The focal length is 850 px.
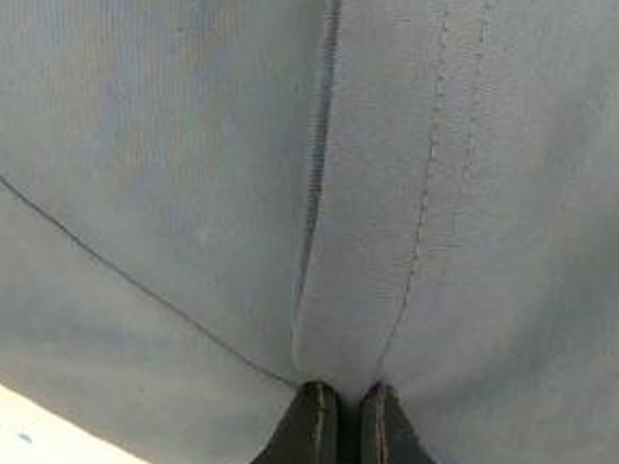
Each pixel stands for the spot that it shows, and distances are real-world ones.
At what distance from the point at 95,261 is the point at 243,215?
0.031 m

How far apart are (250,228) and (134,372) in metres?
0.039

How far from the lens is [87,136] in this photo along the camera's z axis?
158 millimetres

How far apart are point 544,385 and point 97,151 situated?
3.69 inches

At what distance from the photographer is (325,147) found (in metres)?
0.153

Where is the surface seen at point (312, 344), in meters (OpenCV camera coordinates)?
(0.001, 0.021, 0.156)

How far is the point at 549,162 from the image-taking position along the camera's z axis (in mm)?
147

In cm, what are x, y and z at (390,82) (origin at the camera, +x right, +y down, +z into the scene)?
(1.4, -2.5, 14.6)

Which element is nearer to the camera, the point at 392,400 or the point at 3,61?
the point at 392,400

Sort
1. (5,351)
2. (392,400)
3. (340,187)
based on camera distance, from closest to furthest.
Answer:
(392,400)
(340,187)
(5,351)

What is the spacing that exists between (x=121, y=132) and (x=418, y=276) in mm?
60

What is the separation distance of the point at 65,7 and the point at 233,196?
43 mm

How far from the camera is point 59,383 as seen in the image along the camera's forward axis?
0.177 metres

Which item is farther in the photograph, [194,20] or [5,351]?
[5,351]

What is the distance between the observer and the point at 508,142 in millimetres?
146

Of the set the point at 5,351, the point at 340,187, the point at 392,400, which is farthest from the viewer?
the point at 5,351

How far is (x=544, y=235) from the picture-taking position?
15.0 cm

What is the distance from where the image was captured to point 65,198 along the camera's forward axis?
6.37 inches

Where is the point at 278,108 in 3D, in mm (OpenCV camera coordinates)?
(-5, -22, 155)

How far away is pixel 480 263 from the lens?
0.151 meters

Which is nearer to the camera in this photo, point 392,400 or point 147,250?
point 392,400

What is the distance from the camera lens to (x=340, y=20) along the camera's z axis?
147mm
